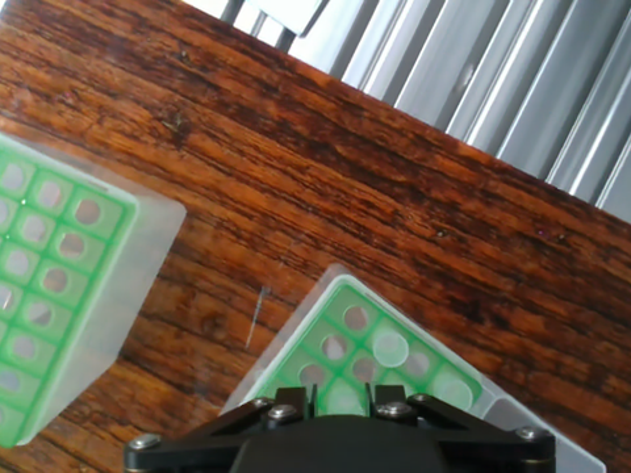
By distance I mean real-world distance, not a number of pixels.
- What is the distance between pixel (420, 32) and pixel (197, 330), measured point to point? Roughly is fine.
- 0.25 meters
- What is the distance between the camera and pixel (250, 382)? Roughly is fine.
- 0.41 meters
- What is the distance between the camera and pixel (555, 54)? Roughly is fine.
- 0.40 meters
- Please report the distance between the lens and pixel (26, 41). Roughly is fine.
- 0.40 meters
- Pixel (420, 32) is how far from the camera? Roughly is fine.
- 0.40 meters
